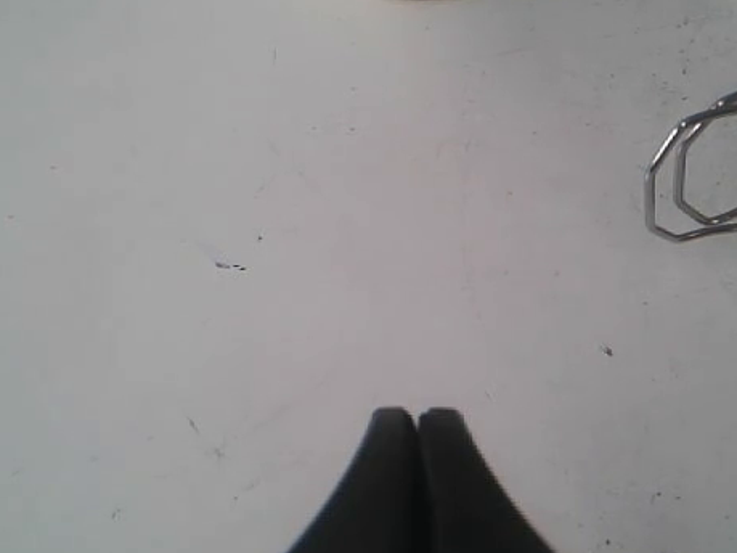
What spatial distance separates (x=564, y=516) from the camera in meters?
0.225

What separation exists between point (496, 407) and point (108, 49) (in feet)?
1.067

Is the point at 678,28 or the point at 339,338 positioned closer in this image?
the point at 339,338

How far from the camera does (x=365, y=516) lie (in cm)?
8.6

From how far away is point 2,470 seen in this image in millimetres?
285

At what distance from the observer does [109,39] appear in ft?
1.512

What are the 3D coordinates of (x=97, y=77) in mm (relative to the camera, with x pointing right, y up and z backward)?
(-147, 108, -438)

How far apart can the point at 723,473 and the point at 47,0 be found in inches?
18.84

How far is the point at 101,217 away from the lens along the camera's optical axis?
1.181 ft

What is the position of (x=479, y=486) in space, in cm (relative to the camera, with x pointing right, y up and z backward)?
(1.3, -2.4, -9.2)

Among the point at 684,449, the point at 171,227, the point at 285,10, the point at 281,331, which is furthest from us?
the point at 285,10

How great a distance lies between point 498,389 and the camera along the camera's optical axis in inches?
10.04

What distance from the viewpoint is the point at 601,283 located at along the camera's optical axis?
0.271 m

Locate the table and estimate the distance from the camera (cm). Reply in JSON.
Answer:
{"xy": [137, 227], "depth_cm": 35.0}

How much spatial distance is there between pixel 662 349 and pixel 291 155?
184 mm

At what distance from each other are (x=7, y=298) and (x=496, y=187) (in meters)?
0.209

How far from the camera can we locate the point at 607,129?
31.7 centimetres

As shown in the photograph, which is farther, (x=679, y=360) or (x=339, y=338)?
(x=339, y=338)
